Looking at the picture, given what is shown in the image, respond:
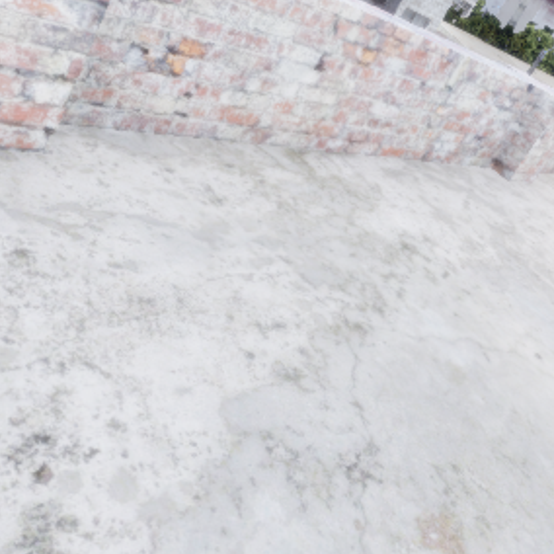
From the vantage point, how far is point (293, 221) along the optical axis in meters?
2.62

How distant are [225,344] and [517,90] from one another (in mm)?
3611

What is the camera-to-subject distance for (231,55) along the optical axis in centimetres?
260

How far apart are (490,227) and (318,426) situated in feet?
8.10

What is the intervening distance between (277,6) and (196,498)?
1940 millimetres

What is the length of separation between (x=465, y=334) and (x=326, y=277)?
63 centimetres

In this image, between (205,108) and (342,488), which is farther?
(205,108)

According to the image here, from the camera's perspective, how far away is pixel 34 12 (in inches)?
72.5

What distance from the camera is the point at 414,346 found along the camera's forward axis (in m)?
2.26

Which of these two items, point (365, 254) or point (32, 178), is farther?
point (365, 254)

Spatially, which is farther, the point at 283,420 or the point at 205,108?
the point at 205,108

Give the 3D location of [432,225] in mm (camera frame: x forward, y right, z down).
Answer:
(3320, 853, -284)

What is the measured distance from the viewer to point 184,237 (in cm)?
218

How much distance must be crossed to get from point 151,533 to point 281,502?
0.30 m

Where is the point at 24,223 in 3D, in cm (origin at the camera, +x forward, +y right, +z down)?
(189, -67, -17)

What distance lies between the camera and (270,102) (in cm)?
294

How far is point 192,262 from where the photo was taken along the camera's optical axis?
208 centimetres

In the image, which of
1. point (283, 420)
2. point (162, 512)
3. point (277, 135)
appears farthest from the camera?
point (277, 135)

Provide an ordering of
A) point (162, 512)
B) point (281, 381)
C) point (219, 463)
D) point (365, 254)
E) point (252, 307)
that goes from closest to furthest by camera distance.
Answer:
point (162, 512) < point (219, 463) < point (281, 381) < point (252, 307) < point (365, 254)

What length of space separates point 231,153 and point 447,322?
4.01ft

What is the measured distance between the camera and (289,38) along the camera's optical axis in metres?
2.71

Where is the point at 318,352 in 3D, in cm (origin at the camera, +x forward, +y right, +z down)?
(200, 14, 22)

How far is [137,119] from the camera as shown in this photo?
2583 millimetres
